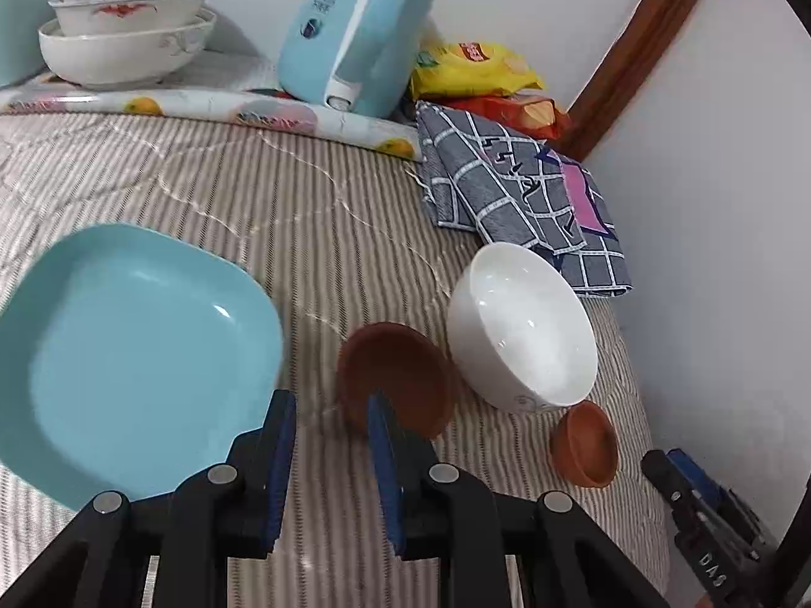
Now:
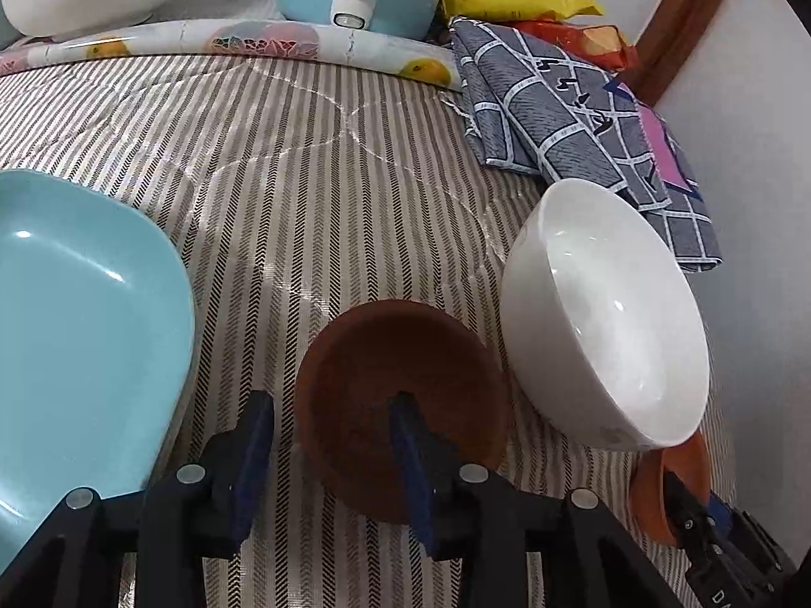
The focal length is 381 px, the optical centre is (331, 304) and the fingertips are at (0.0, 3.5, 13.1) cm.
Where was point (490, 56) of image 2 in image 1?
[446, 142]
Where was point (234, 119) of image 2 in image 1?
[259, 187]
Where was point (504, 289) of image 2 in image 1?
[449, 315]
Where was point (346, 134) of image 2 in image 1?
[340, 203]
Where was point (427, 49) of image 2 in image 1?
[398, 129]
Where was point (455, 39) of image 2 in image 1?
[420, 122]
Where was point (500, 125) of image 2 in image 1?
[450, 195]
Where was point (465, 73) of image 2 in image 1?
[426, 152]
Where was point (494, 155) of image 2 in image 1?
[444, 219]
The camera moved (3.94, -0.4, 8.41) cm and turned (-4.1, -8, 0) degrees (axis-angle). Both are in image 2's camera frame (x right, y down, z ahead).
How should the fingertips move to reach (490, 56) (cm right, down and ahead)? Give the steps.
Same point in image 1: (446, 142)
Lens distortion: too large to triangulate
Depth ≈ 19.4 cm
Right of the camera ≈ 10.4 cm
Down from the camera ≈ -16.2 cm
From the fingertips = (right, down, depth) − fingertips = (10.4, -16.2, 19.4) − (0.0, 3.5, 13.1) = (10.4, -19.7, 6.3) cm
Is that point where the fingertips would close? no
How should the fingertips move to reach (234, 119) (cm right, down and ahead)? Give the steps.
Same point in image 1: (259, 187)
Lens distortion: too large to triangulate
Depth ≈ 19.7 cm
Right of the camera ≈ -5.6 cm
Down from the camera ≈ -10.7 cm
From the fingertips = (right, down, depth) − fingertips = (-5.6, -10.7, 19.7) − (0.0, 3.5, 13.1) = (-5.6, -14.2, 6.6) cm
Is that point where the fingertips would close? no
